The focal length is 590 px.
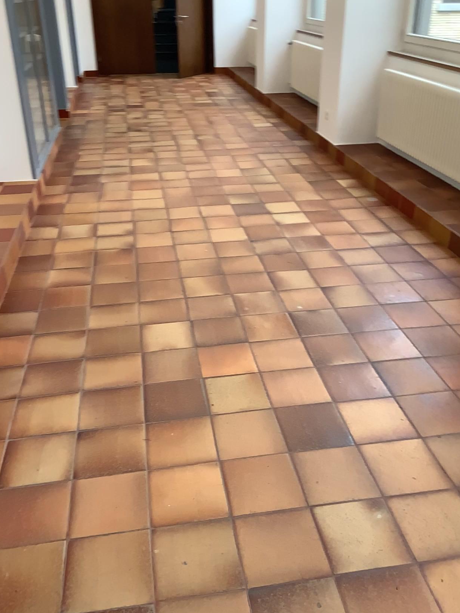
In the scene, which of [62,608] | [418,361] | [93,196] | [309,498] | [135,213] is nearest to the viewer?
[62,608]

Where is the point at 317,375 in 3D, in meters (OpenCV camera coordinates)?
(0.38, 0.30, 2.54)

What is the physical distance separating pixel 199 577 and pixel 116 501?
40 centimetres

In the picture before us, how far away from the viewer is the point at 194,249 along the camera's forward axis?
3.78 metres

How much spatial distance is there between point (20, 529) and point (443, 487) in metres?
1.35

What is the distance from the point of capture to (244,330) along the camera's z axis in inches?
113

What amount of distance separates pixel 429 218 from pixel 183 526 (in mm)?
3023

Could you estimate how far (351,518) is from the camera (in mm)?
1845

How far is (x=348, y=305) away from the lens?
310cm

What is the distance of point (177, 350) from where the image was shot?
2.72 meters

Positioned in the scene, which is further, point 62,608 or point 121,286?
point 121,286

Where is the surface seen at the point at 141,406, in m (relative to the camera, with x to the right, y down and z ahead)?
(-0.35, 0.40, 2.37)

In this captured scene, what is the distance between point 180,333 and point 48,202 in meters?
2.28

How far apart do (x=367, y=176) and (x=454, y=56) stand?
43.1 inches

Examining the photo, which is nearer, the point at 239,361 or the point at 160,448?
the point at 160,448

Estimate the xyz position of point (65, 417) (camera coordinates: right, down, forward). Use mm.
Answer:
(-637, 431, 2303)

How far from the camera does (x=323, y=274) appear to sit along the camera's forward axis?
3.43 metres

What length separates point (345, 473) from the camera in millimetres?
2018

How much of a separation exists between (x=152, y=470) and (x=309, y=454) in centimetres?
55

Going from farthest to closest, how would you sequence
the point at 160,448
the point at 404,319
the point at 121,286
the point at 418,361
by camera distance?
the point at 121,286 → the point at 404,319 → the point at 418,361 → the point at 160,448

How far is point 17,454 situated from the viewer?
6.94 ft

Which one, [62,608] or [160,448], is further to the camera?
[160,448]

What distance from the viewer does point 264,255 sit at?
3687 mm
